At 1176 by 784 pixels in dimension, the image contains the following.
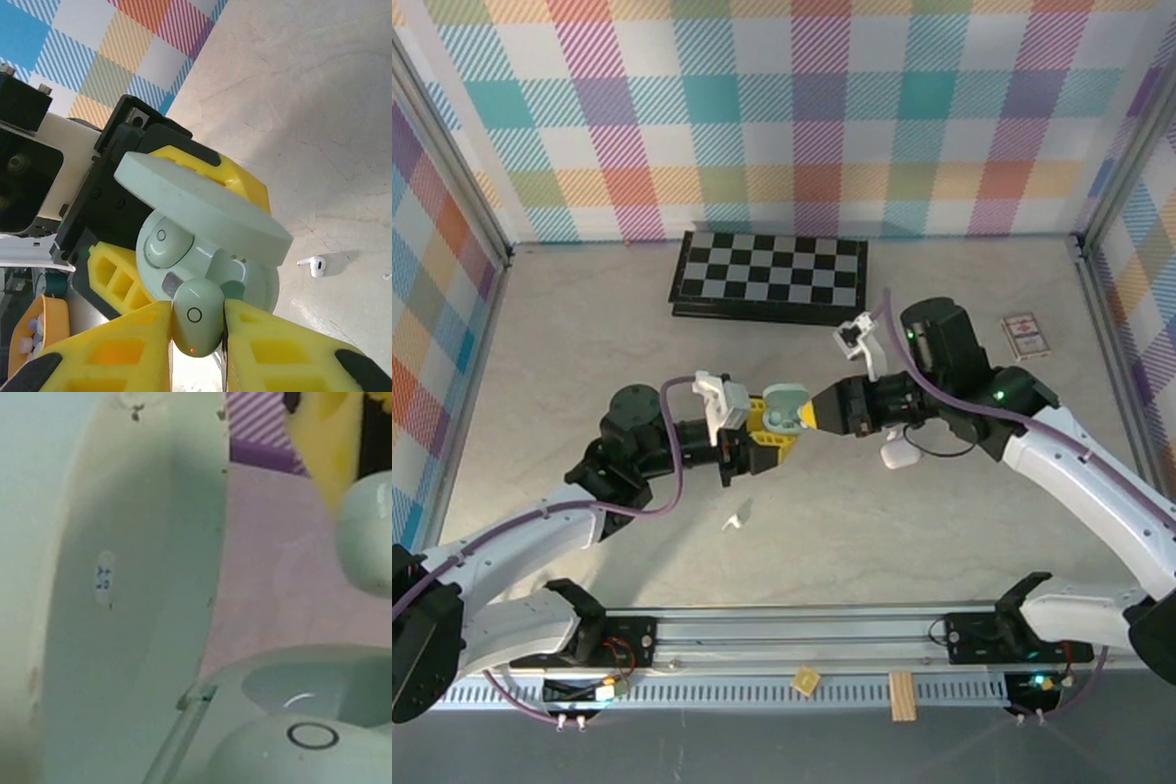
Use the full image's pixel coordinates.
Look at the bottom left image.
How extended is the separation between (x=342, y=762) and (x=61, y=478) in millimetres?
29

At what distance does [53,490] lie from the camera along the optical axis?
0.048 meters

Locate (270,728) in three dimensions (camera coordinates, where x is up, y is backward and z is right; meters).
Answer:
(-0.011, -0.064, 0.006)

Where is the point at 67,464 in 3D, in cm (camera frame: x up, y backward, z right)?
(0.7, -4.9, -0.7)

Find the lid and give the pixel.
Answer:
(57, 606)

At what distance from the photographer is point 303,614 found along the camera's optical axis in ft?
1.732

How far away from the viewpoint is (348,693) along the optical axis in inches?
3.50

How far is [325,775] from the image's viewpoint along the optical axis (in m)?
0.058

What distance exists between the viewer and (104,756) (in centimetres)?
7.2

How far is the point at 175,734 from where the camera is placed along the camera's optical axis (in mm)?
78

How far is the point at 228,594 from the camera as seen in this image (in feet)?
1.797

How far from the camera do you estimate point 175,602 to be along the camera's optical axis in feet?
0.296
